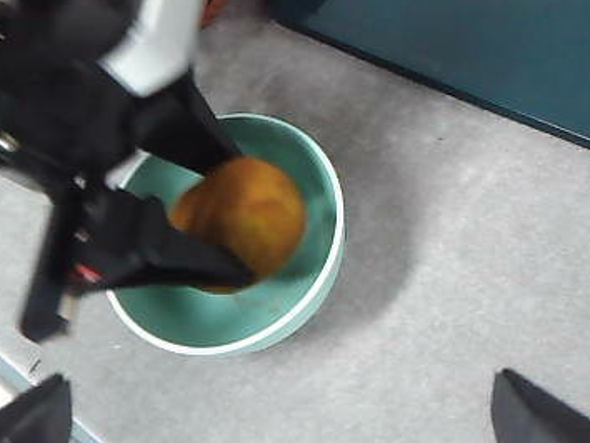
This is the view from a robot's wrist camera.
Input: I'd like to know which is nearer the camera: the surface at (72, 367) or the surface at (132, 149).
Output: The surface at (132, 149).
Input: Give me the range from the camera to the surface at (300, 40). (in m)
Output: 0.444 m.
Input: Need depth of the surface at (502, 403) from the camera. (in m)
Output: 0.117 m.
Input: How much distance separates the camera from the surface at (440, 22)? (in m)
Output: 0.416 m.
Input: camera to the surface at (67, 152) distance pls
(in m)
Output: 0.250 m.
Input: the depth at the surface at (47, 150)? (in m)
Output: 0.246 m.
